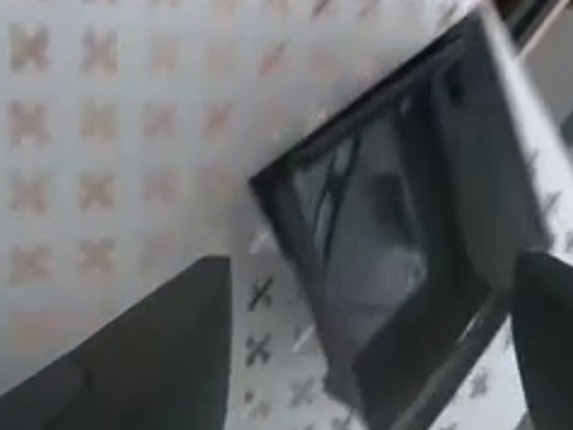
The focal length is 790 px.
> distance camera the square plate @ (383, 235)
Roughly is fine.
approx. 5 inches
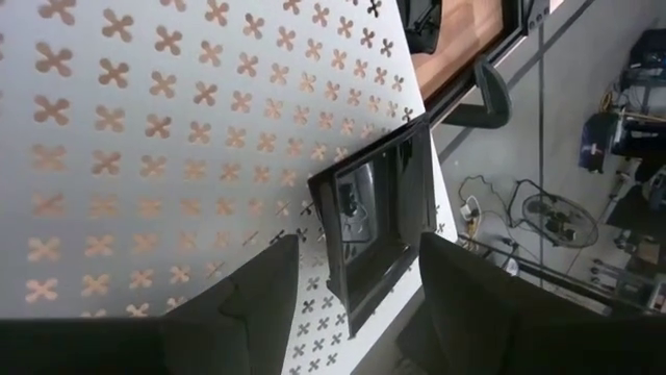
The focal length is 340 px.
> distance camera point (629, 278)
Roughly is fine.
approx. 151 inches
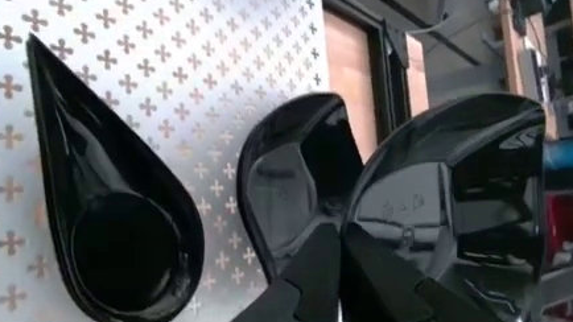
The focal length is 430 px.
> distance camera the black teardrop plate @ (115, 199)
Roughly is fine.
approx. 5 inches
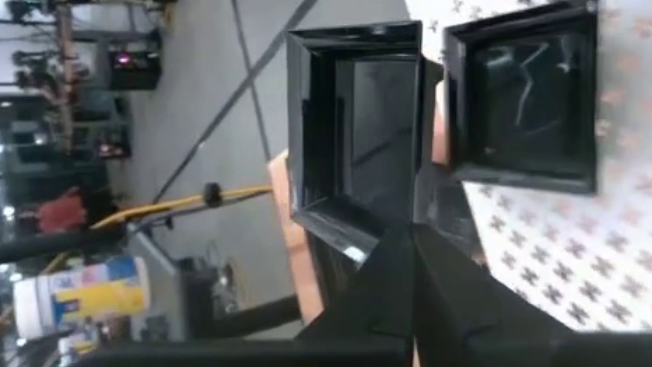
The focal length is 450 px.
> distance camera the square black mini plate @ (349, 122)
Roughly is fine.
approx. 6 inches
